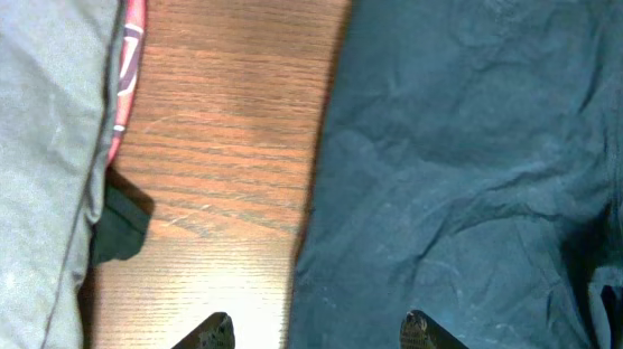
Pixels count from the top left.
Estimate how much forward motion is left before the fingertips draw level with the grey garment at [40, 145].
0.145 m or so.
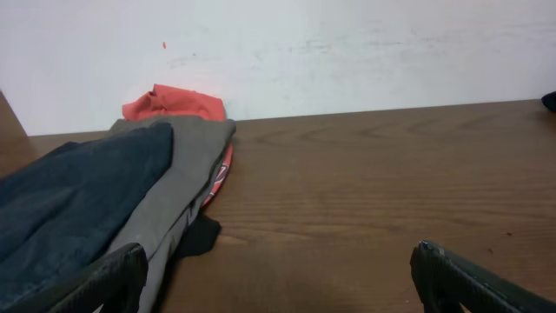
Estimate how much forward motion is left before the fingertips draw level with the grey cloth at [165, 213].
0.180 m or so.
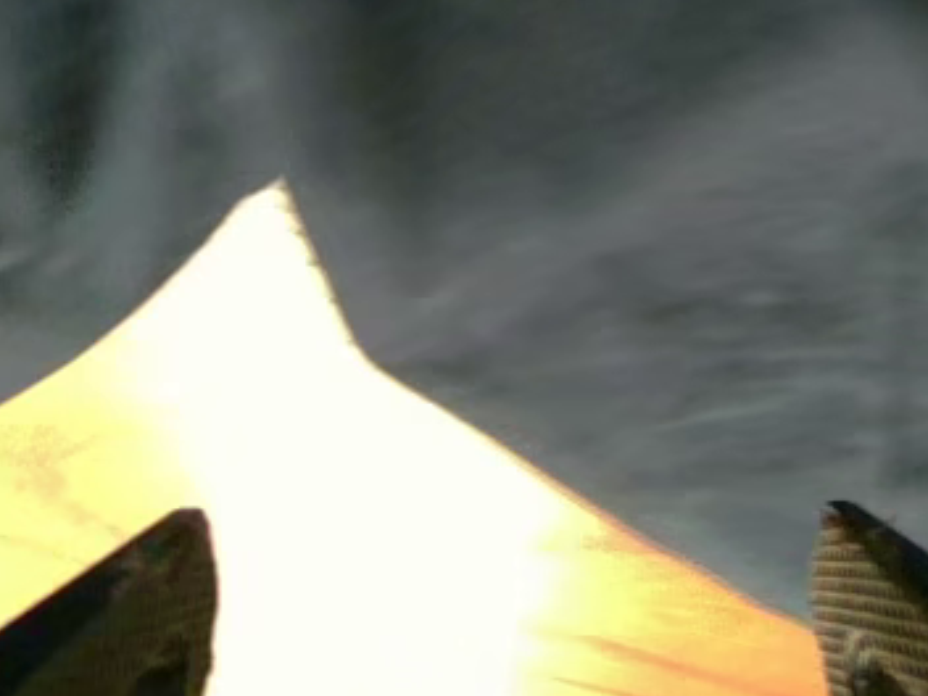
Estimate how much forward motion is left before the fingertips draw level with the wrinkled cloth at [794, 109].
0.071 m or so.
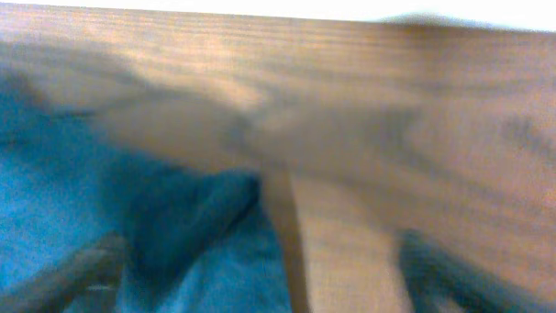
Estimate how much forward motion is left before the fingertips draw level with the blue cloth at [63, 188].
0.094 m or so.
